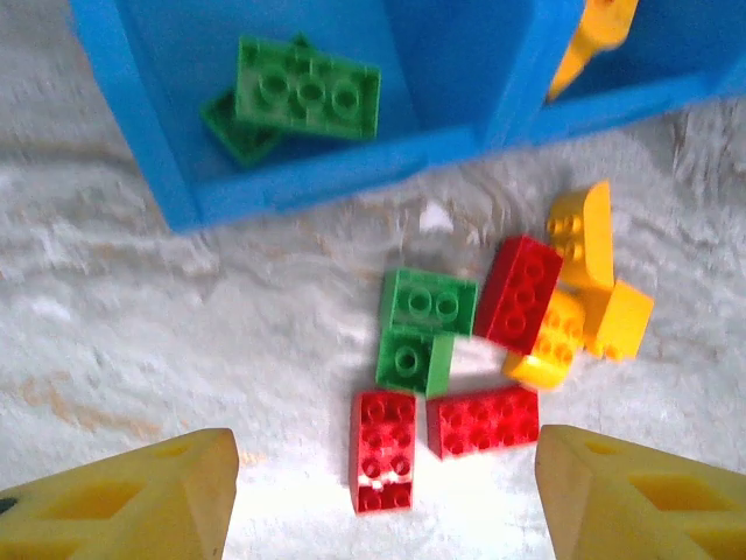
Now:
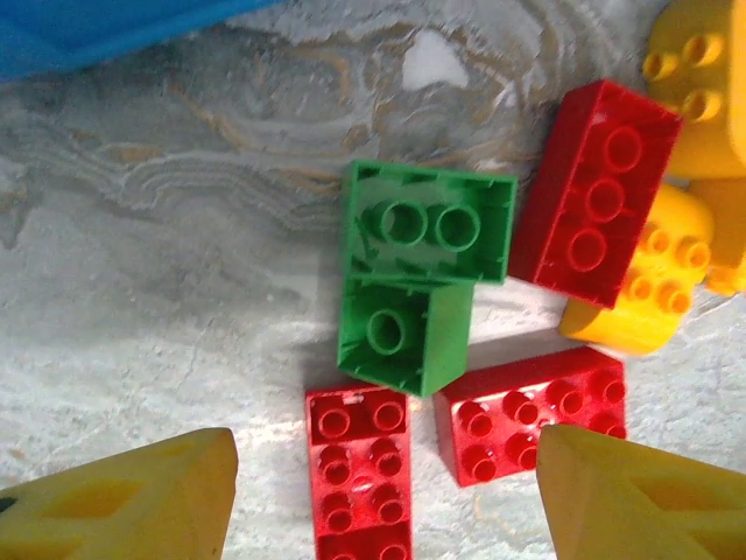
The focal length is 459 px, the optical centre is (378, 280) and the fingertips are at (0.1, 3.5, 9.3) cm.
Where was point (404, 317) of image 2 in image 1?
[418, 353]
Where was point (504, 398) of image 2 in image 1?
[469, 405]
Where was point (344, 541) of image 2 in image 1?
[373, 490]
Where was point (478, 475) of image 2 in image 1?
[453, 452]
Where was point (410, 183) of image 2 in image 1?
[424, 281]
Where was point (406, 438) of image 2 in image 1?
[413, 425]
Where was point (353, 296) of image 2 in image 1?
[389, 340]
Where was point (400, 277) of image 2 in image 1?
[417, 330]
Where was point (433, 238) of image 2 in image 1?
[434, 311]
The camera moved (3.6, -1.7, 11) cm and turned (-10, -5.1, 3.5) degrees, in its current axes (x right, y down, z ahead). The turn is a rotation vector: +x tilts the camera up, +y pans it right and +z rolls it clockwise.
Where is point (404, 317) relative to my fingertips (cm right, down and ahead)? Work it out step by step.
Same point in image 1: (418, 353)
Lens distortion: small
With the camera's turn undone = (418, 353) rotated by (10, 5.1, -3.5) degrees = (461, 269)
Disparity in x = 461 - 404 = 57 px
Pixels from centre = 461 - 378 = 83 px
Depth = (focal length * move right - pixels from centre * move ahead) / disparity = (459 * 3.6 - 83 * 11) / 57 = (1652.4 - 913) / 57 = 739.4 / 57 = 13.0 cm
Right of the camera = (x - centre x) * depth / focal length = (404 - 378) * 13.0 / 459 = 0.7 cm
Down from the camera = (y - centre y) * depth / focal length = (317 - 280) * 13.0 / 459 = 1.0 cm
From the fingertips = (right, down, depth) - fingertips = (0.7, 1.0, 13.0) - (0.1, 3.5, 9.3) = (0.6, -2.5, 3.7) cm
Between the fingers? no
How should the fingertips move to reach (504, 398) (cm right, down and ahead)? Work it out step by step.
Same point in image 1: (469, 405)
Lens distortion: small
With the camera's turn undone = (469, 405) rotated by (10, 5.1, -3.5) degrees = (514, 317)
Disparity in y = 317 - 398 = -81 px
Pixels from centre = 317 - 280 = 37 px
Depth = (focal length * move down - pixels from centre * move ahead) / disparity = (459 * (-1.7) - 37 * 11) / (-81) = (-780.3 - 407) / (-81) = -1187.3 / (-81) = 14.7 cm
Right of the camera = (x - centre x) * depth / focal length = (504 - 378) * 14.7 / 459 = 4.0 cm
Down from the camera = (y - centre y) * depth / focal length = (398 - 280) * 14.7 / 459 = 3.8 cm
From the fingertips = (right, down, depth) - fingertips = (4.0, 3.8, 14.7) - (0.1, 3.5, 9.3) = (3.9, 0.3, 5.4) cm
Between the fingers? no
